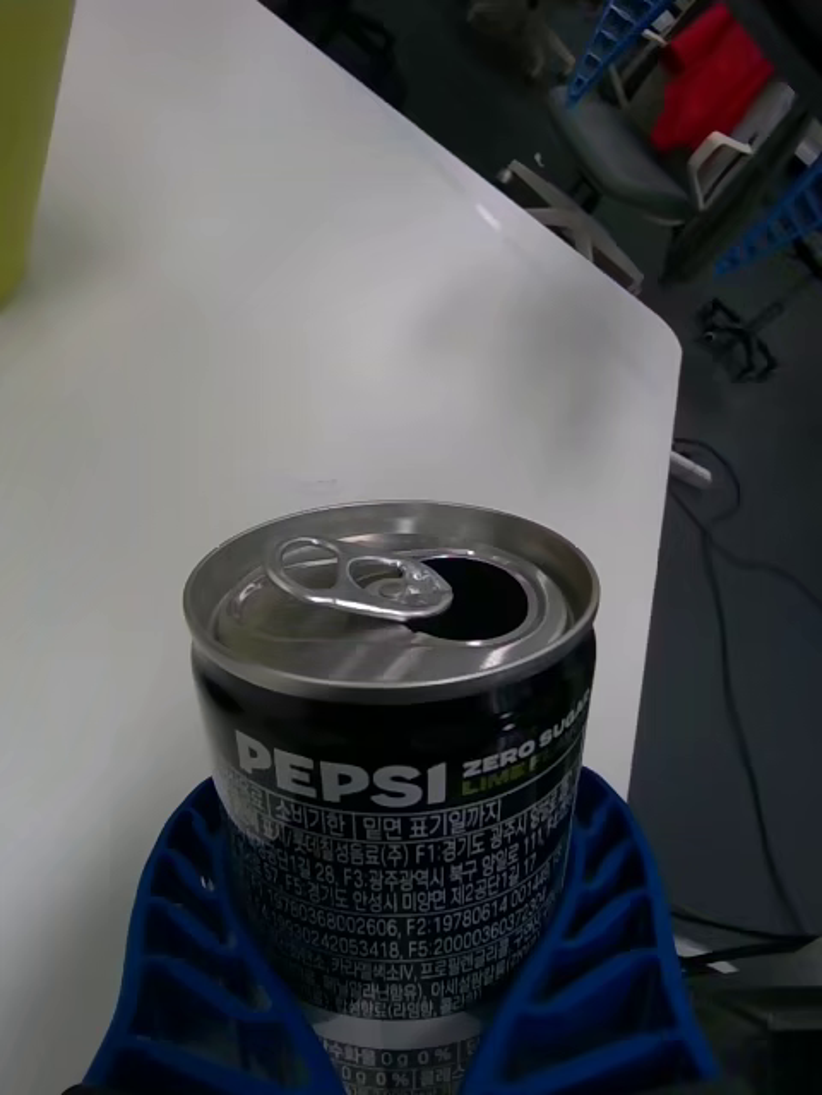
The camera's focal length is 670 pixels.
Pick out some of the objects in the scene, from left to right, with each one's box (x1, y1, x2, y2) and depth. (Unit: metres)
gray office chair: [548, 72, 793, 226], 2.175 m
red cloth: [651, 3, 774, 152], 2.035 m
black cable: [671, 905, 813, 943], 1.449 m
black cable: [675, 438, 822, 614], 2.183 m

